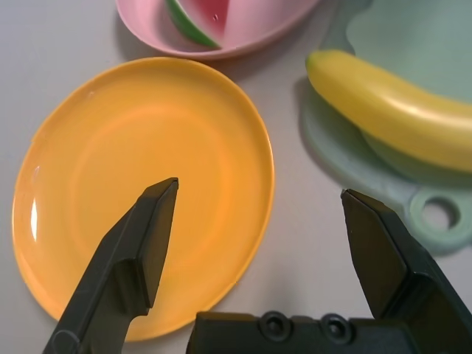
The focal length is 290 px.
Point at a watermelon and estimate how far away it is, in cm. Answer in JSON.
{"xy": [200, 18], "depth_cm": 23.1}
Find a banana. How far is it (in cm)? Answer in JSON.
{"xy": [426, 125], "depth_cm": 15.6}
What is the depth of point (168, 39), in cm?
25.1
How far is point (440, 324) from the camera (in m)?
0.072
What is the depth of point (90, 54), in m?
0.283
